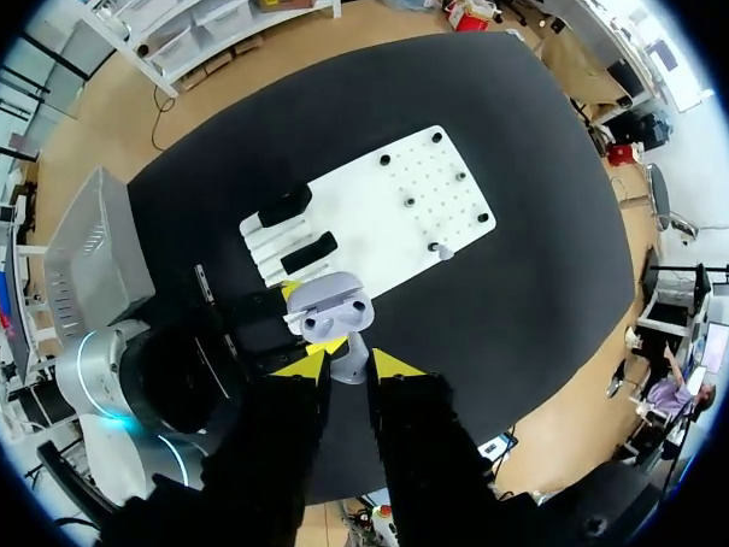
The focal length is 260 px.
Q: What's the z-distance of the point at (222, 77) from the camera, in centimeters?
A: 97.1 centimeters.
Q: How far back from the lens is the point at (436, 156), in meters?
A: 0.292 meters.
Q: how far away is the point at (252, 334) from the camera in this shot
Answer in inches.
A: 11.8 inches.
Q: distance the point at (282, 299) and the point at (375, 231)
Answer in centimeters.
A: 16.1 centimeters.
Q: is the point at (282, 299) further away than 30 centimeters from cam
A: No.
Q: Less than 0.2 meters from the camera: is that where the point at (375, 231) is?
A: No.
